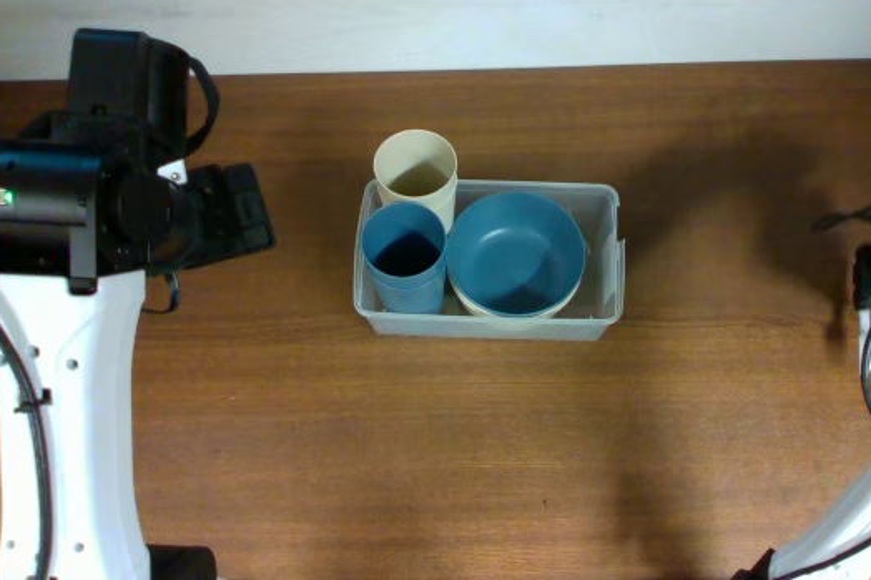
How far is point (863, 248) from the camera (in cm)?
85.5
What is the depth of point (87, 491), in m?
0.373
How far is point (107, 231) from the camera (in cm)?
36.2
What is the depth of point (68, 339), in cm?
36.0
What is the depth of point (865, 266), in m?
0.848
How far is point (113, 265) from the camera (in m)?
0.369
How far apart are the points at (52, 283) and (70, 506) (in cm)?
11.0
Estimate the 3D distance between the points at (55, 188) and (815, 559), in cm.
62.6
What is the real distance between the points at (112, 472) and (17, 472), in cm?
4.2
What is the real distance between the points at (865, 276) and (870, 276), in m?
0.006
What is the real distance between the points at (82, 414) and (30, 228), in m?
0.092
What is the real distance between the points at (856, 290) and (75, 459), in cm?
78.9
